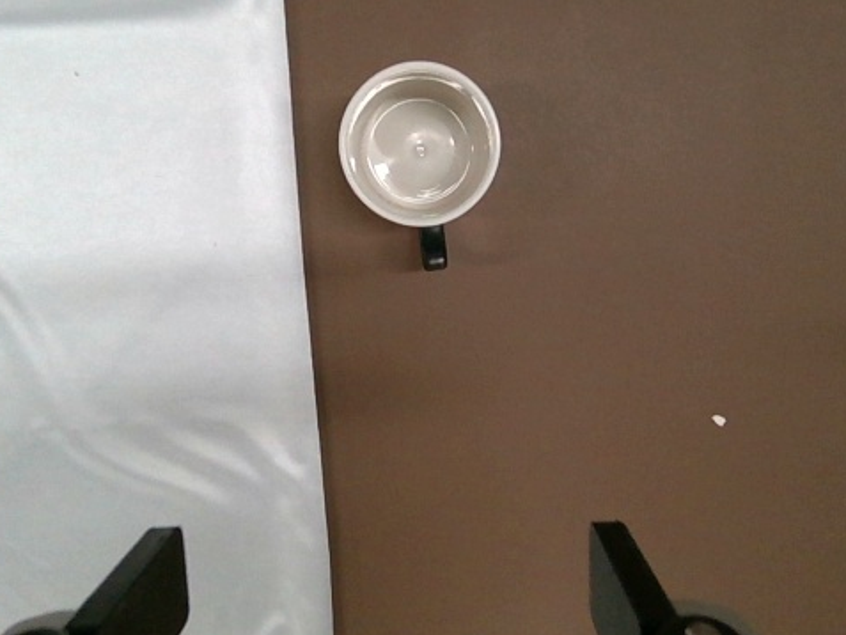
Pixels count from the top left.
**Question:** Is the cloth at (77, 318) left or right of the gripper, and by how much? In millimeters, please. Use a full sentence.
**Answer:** The horizontal offset in the image from the tool tip to the cloth at (77, 318) is 244 mm to the left.

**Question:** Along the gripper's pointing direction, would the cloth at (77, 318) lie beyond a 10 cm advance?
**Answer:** yes

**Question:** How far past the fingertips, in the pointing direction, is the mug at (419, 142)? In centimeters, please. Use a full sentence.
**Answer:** The axial distance from the jaws to the mug at (419, 142) is 32.4 cm.

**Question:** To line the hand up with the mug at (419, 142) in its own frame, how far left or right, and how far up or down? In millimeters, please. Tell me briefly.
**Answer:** Go 3 mm to the right and 121 mm up.

